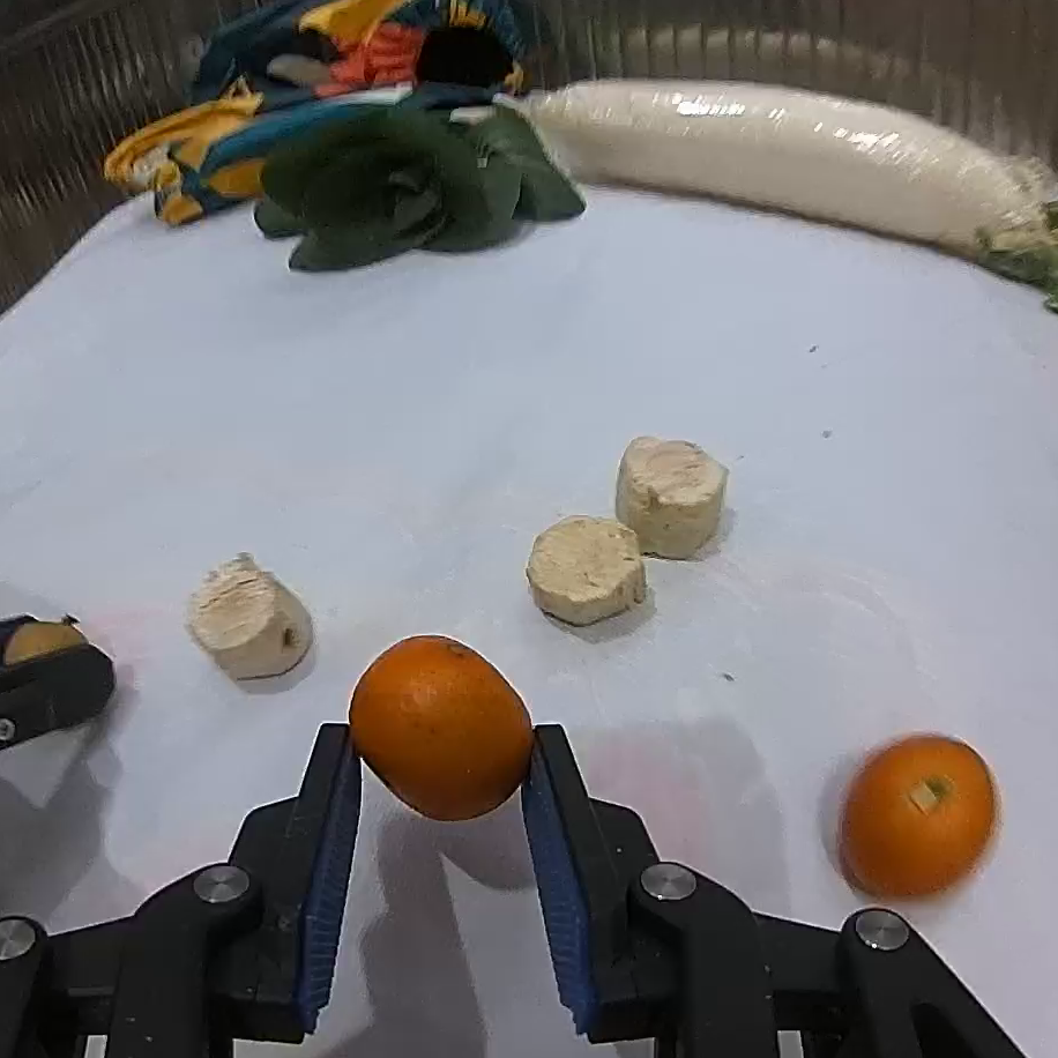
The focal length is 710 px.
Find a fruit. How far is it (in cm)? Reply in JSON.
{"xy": [46, 638], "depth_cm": 16.6}
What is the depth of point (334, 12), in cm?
41.9
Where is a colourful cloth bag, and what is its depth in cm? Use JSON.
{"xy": [330, 59], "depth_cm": 44.6}
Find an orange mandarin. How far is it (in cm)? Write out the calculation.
Position in the image: (440, 725)
Edges: (373, 660), (510, 797)
Span in the image = √((510 - 373)² + (797 - 660)²) = 194 px
Physical span ≈ 3.1 cm
Distance = focal length · physical span / span in the image = 710 · 3.1 / 194 = 11.3 cm
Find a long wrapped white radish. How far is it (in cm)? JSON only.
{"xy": [790, 169], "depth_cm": 28.4}
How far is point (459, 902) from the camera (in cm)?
13.0
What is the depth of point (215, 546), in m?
0.21
